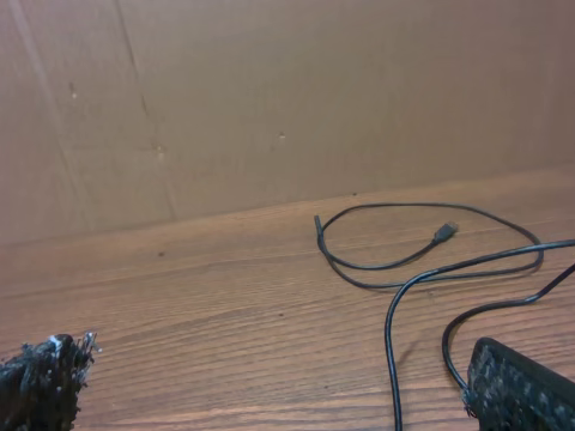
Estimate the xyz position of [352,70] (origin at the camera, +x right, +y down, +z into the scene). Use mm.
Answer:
(93, -207, 552)

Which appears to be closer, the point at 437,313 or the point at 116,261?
the point at 437,313

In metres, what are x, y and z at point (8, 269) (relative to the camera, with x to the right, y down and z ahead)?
(-0.415, 0.081, 0.568)

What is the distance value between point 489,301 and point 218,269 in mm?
298

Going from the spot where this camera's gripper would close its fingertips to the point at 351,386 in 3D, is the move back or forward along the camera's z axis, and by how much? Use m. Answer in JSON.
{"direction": "forward", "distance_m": 0.207}

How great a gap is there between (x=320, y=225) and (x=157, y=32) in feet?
1.138

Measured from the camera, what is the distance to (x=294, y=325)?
0.372 m

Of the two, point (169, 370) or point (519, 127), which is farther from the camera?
point (519, 127)

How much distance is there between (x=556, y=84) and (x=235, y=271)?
534 mm

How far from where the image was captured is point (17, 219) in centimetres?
63.4

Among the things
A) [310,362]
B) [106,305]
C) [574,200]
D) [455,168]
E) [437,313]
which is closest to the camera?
[310,362]

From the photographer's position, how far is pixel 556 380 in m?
0.071

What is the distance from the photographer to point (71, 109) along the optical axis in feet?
1.853

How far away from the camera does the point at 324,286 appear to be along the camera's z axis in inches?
16.51

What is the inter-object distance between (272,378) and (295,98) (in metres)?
0.394

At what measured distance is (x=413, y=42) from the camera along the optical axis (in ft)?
1.769

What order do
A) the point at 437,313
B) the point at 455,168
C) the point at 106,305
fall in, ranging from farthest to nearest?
the point at 455,168 > the point at 106,305 > the point at 437,313

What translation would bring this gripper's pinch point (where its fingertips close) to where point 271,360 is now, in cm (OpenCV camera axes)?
(-1.2, 9.1, 24.1)

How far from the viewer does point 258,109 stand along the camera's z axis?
57.3cm

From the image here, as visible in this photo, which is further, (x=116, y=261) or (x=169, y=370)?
(x=116, y=261)

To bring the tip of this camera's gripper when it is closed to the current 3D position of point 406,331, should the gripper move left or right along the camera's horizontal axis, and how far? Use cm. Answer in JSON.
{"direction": "right", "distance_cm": 10.7}

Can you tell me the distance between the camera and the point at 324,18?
52.4 cm

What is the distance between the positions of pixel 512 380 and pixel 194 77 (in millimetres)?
555

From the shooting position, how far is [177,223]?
24.77 inches

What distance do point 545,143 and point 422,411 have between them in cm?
51.5

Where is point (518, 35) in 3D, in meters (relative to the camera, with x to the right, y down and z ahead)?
(0.320, -0.250, 0.538)

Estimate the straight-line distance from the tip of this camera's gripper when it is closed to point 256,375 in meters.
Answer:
0.251
